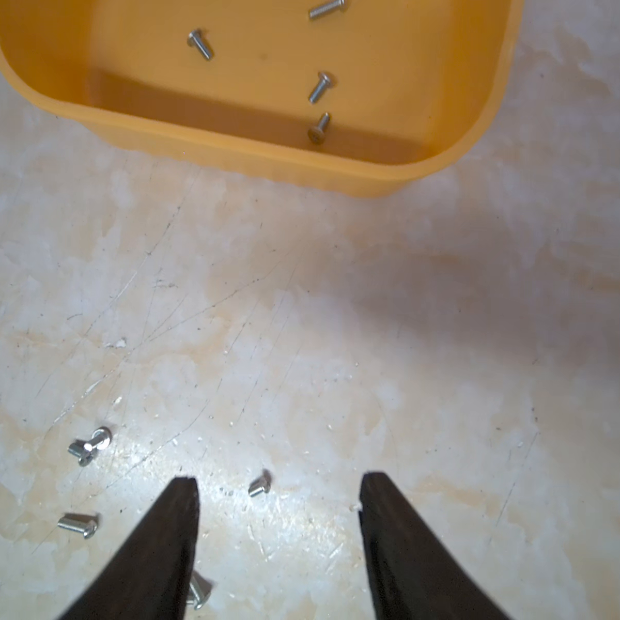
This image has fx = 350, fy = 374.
> Is the screw @ (197, 42) on the left or right of the gripper as seen in the photo?
Hmm, left.
> Estimate how much forward motion is left before the fingertips draw level with the screw @ (197, 42).
Approx. 20.4 centimeters.
> For alignment with the screw @ (197, 42), how much vertical motion in the tool frame does the gripper need?
Should be 12.9 centimeters up.
